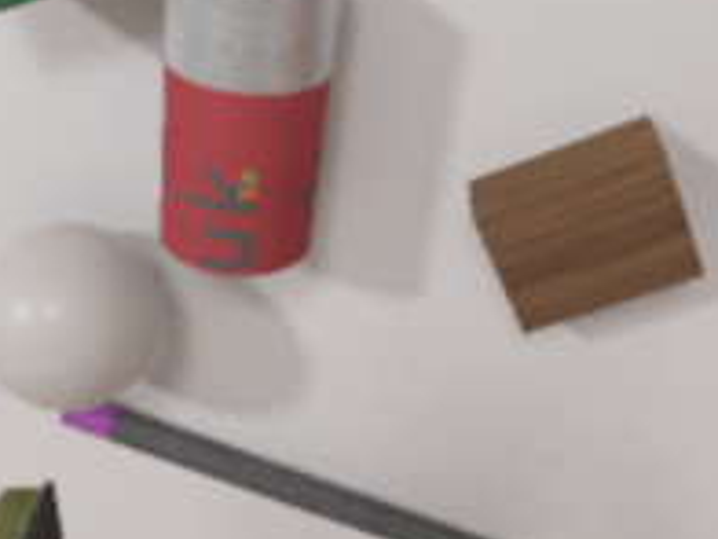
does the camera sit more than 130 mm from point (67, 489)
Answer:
yes
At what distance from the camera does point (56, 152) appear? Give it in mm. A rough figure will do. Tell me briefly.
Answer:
234 mm, roughly.
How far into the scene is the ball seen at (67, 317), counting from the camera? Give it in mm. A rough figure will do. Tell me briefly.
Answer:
Somewhere near 212 mm.
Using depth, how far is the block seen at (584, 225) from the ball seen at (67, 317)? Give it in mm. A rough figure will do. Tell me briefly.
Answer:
~109 mm
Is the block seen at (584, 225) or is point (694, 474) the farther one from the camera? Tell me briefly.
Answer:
Farther: point (694, 474)
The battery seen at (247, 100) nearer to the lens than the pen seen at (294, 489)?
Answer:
yes
